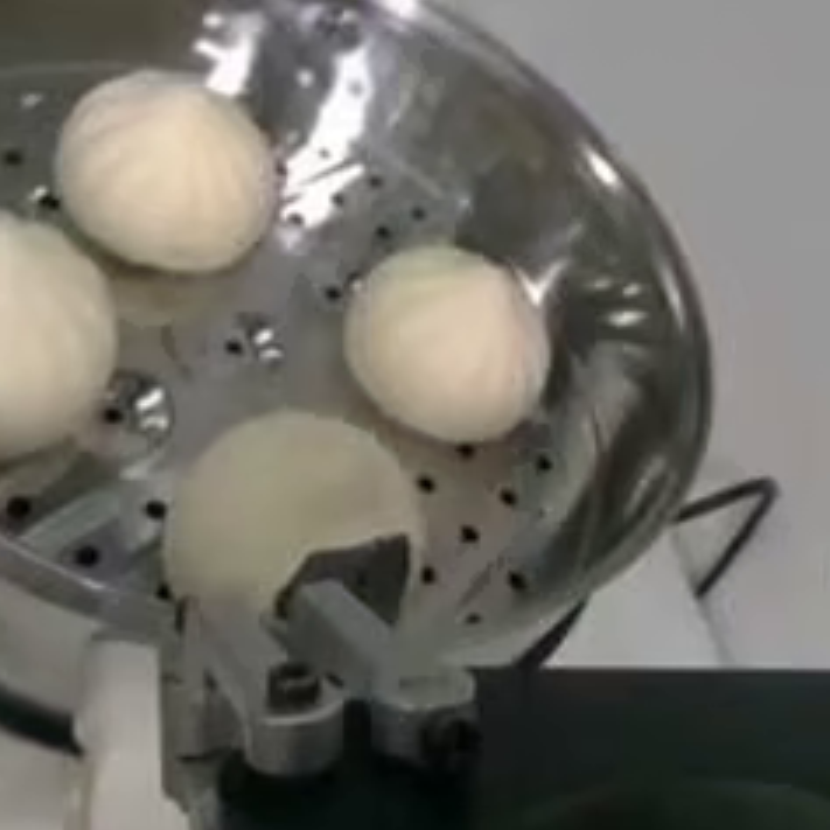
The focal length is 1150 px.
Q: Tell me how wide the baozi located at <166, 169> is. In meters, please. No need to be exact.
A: The real width of the baozi located at <166, 169> is roughly 0.07 meters.
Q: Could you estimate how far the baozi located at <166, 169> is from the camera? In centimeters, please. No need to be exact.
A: The distance between the lens and the baozi located at <166, 169> is 38 centimeters.
